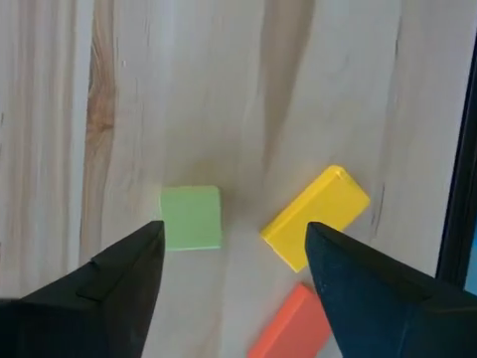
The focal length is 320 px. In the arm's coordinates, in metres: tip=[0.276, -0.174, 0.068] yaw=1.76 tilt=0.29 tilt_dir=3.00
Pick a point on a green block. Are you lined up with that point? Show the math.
Green block: pixel (191, 203)
Where the gripper would land: (220, 209)
Gap right in the picture ≈ -0.016 m
Gap up in the picture ≈ 0.004 m
Picture right, in the arm's axes = (cos(yaw), sin(yaw)) = (cos(1.76), sin(1.76)) = (-0.188, 0.982)
Picture up, in the arm's axes = (-sin(yaw), cos(yaw)) = (-0.982, -0.188)
Move = gap right × picture right + gap up × picture up = -0.016 × (-0.188, 0.982) + 0.004 × (-0.982, -0.188) = (-0.001, -0.016) m
Goal = tip + move = (0.276, -0.174) + (-0.001, -0.016) = (0.275, -0.190) m
Length of the move = √((-0.001)² + (-0.016)²) = 0.016 m
Lined up (within 0.02 m)? 0.016 < 0.02, so yes
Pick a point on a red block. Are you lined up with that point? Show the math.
Red block: pixel (294, 337)
Where the gripper would land: (220, 209)
Gap right in the picture ≈ 0.047 m
Gap up in the picture ≈ -0.082 m
Picture right, in the arm's axes = (cos(yaw), sin(yaw)) = (cos(1.76), sin(1.76)) = (-0.188, 0.982)
Picture up, in the arm's axes = (-sin(yaw), cos(yaw)) = (-0.982, -0.188)
Move = gap right × picture right + gap up × picture up = 0.047 × (-0.188, 0.982) + (-0.082) × (-0.982, -0.188) = (0.072, 0.062) m
Goal = tip + move = (0.276, -0.174) + (0.072, 0.062) = (0.348, -0.112) m
Length of the move = √(0.072² + 0.062²) = 0.095 m
Lined up (within 0.02 m)? 0.095 ≥ 0.02, so no
